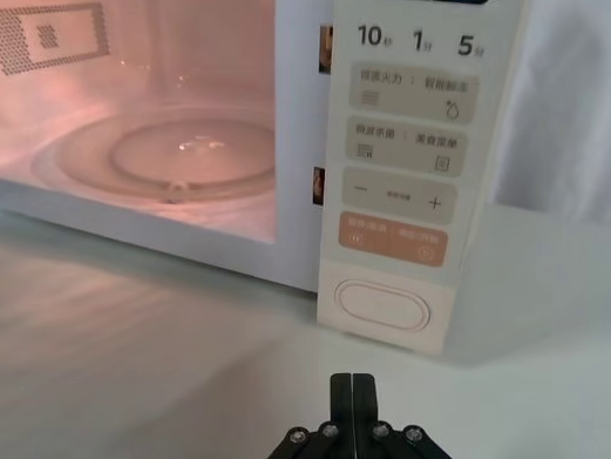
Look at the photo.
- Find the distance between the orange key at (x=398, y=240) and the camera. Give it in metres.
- 0.248 metres
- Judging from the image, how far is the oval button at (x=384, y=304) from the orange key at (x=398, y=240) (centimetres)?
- 4.6 centimetres
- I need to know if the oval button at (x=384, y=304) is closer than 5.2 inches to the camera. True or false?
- False
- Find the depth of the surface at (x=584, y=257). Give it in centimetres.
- 40.0 centimetres
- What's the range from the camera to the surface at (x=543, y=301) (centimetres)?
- 34.6 centimetres
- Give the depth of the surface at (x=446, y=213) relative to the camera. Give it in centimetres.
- 23.1 centimetres
